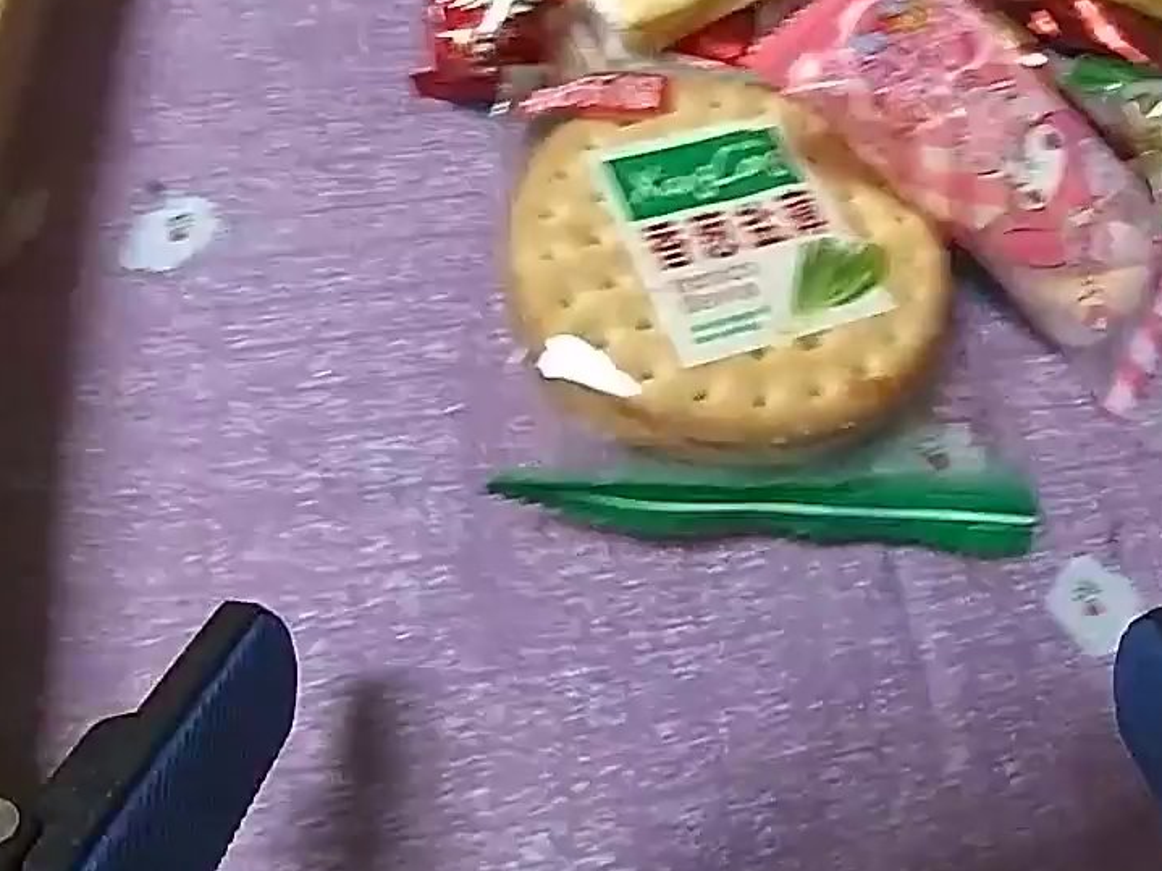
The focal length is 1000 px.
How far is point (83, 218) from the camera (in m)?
0.164
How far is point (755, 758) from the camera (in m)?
0.131
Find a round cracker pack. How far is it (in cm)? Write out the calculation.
Pixel: (750, 281)
Edges: (504, 252), (949, 282)
Apparent size = sqrt((949 - 504)**2 + (282 - 252)**2) = 446 px
True size ~ 7.4 cm
Depth = focal length * true size / apparent size = 1000 * 7.4 / 446 = 16.6 cm
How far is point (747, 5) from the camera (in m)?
0.200
